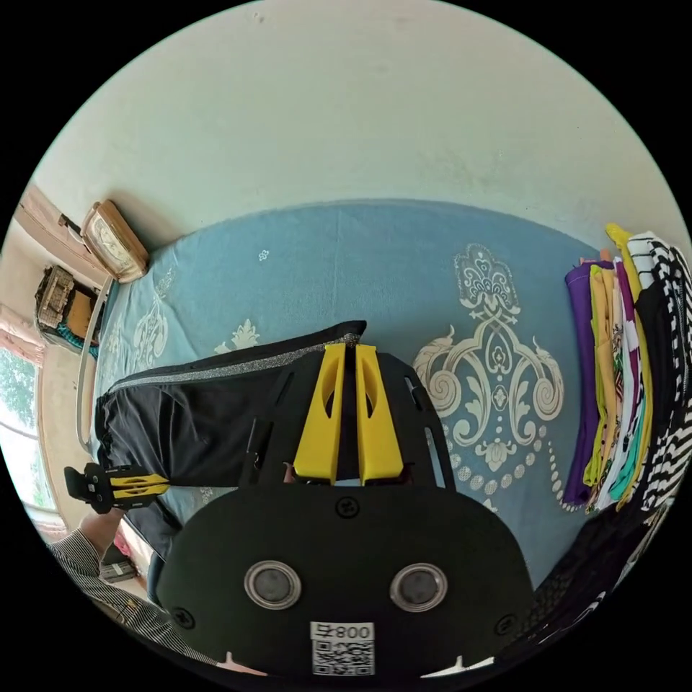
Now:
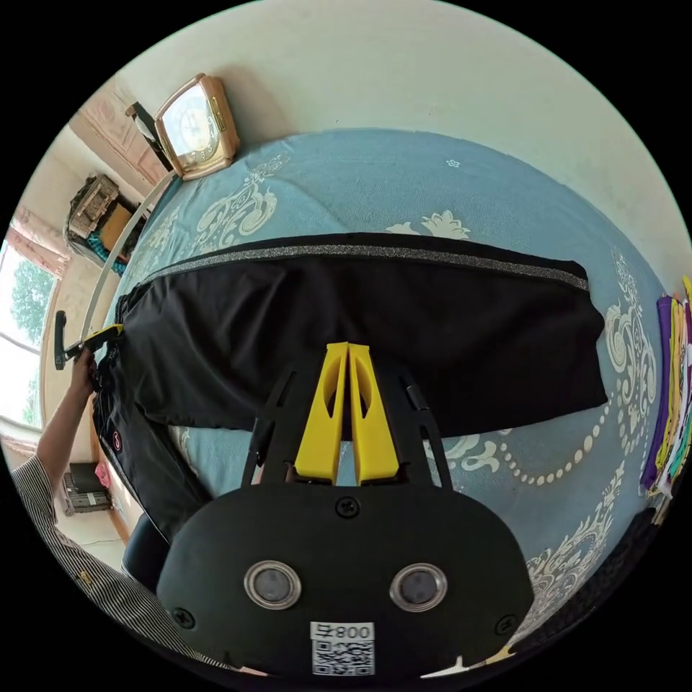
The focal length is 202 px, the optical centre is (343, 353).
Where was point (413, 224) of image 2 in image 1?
[227, 342]
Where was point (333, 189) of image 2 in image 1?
[192, 315]
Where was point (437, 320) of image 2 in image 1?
[236, 416]
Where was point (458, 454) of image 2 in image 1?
hidden
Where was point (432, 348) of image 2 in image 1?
[235, 433]
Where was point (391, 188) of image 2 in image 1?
[219, 307]
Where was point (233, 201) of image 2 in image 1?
[149, 321]
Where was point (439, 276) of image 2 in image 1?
[236, 385]
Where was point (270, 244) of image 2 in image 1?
[165, 373]
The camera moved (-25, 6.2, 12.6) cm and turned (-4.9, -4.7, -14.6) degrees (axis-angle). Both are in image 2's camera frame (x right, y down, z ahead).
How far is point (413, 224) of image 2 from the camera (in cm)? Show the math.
Same point in image 1: (227, 342)
Lens distortion: too large to triangulate
Depth by eye ≈ 21.1 cm
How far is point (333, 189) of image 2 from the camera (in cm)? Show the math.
Same point in image 1: (192, 315)
Lens distortion: too large to triangulate
Depth by eye ≈ 25.6 cm
